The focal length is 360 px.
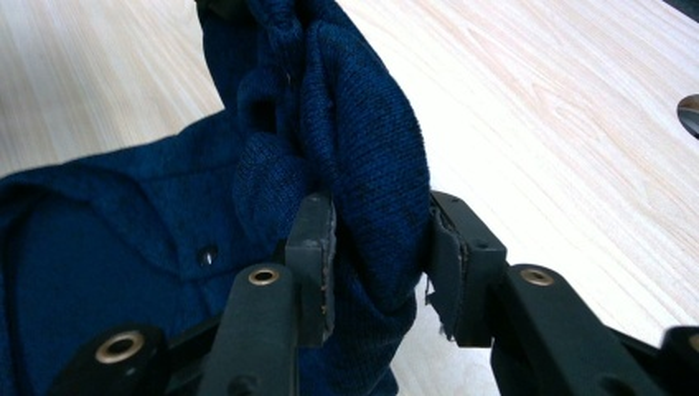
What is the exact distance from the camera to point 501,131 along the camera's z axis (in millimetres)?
258

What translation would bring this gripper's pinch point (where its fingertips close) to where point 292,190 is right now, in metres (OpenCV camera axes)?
(-0.025, -0.009, -0.012)

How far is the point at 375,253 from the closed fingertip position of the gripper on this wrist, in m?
0.03

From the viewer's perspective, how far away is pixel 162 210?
0.22 m

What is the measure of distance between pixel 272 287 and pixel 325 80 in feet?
0.18

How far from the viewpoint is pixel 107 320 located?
0.20 m

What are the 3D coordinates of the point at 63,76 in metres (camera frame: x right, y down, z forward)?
(-0.225, -0.095, 0.280)

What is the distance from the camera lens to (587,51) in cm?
29.4

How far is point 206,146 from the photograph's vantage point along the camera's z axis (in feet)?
0.78

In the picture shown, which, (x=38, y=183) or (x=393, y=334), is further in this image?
(x=38, y=183)

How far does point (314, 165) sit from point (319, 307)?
39 mm

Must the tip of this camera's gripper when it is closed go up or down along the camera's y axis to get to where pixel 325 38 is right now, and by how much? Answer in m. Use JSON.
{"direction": "up", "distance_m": 0.047}

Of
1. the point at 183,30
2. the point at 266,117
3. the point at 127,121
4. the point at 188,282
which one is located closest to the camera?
the point at 266,117

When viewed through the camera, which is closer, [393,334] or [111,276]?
[393,334]

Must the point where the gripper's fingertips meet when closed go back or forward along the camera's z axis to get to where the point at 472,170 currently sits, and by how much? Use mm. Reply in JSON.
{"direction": "forward", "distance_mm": 131}

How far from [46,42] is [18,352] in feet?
0.82

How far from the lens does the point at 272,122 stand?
0.12 meters

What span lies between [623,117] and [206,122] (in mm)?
302

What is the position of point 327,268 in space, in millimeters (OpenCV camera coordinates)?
(-4, 14, 73)

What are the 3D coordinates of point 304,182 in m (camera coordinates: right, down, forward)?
(-0.013, -0.004, 0.102)

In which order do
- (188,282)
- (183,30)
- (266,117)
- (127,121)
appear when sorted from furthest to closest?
(183,30) > (127,121) > (188,282) > (266,117)

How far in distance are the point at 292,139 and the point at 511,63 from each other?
0.813 ft

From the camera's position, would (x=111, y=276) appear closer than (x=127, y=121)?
Yes

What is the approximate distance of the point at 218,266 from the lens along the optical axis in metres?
0.20

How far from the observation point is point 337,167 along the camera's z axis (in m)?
0.09

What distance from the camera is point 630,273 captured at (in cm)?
21.4

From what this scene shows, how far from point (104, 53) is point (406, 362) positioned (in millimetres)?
324
